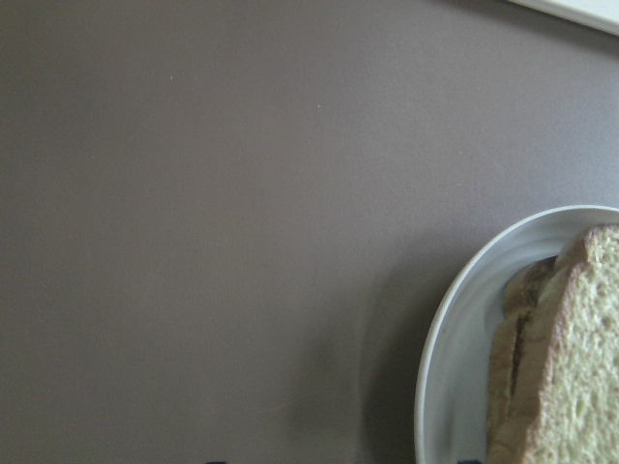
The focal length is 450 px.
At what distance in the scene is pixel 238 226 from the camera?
20.0 centimetres

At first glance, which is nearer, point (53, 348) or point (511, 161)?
point (53, 348)

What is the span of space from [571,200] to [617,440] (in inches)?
5.16

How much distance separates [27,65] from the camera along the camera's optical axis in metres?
0.195

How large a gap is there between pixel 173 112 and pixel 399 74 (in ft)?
0.392

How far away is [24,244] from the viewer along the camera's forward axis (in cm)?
17.8

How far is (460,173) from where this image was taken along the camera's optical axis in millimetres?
234

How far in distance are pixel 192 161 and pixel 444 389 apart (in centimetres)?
14.8

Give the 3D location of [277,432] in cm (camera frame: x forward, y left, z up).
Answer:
(18.2, 1.3, -8.0)

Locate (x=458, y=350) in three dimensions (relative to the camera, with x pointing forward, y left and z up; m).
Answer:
(0.200, -0.066, -0.052)

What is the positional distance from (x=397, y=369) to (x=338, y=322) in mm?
34

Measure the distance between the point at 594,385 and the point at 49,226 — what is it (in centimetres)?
21.9

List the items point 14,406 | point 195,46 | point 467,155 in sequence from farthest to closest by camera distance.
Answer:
point 467,155 > point 195,46 > point 14,406

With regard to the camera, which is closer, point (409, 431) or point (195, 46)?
point (409, 431)

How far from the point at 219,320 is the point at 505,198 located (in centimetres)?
15.9

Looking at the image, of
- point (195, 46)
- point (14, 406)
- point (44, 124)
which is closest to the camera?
point (14, 406)

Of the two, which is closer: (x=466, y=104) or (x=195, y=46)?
(x=195, y=46)

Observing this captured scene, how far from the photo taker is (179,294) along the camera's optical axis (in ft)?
0.613

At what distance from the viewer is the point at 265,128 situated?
0.214 m

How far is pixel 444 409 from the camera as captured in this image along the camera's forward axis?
0.191 metres

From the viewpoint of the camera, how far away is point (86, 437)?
167mm

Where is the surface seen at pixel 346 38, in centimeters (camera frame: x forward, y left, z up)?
(23.8, -1.9, 10.4)

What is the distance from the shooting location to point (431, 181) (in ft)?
0.751
